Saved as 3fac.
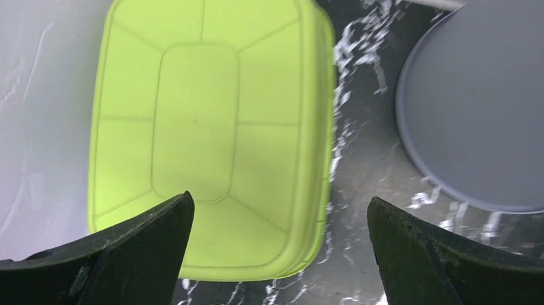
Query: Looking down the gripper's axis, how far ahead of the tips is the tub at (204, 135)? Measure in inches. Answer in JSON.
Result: {"result_in": 5.2}
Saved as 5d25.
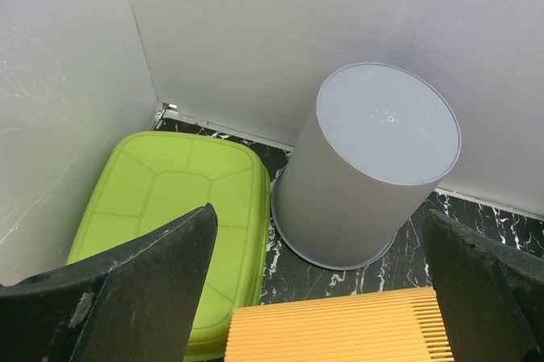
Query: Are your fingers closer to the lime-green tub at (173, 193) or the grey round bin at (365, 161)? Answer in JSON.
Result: {"result": "grey round bin"}
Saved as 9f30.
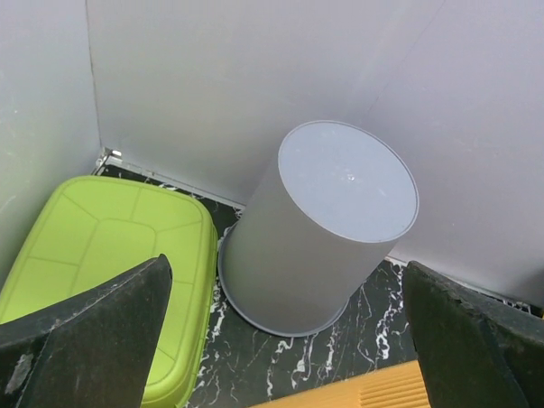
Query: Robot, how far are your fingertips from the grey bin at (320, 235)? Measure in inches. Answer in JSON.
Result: {"result_in": 11.6}
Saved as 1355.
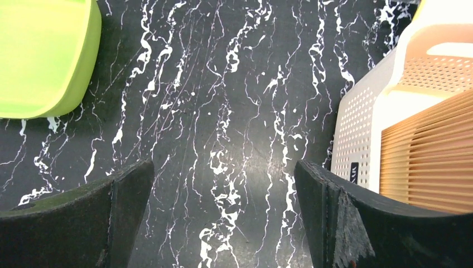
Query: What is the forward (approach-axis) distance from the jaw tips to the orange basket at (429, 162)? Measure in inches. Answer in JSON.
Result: {"result_in": 1.2}
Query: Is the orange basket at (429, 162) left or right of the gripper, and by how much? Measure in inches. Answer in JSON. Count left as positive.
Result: {"left_in": -7.0}
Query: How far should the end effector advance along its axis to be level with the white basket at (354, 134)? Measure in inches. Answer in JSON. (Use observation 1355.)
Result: {"result_in": 5.0}
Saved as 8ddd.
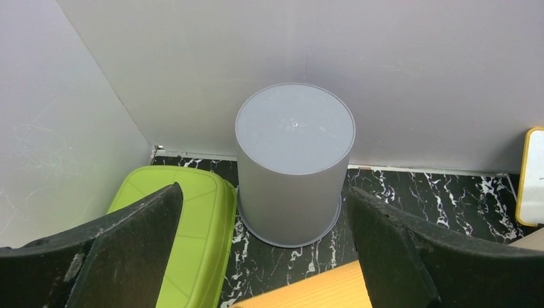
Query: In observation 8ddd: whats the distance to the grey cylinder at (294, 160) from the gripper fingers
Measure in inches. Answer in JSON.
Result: {"result_in": 10.3}
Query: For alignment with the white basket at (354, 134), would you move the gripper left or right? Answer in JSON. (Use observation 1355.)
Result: {"result": "right"}
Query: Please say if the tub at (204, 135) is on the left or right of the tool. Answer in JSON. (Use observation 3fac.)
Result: {"result": "left"}
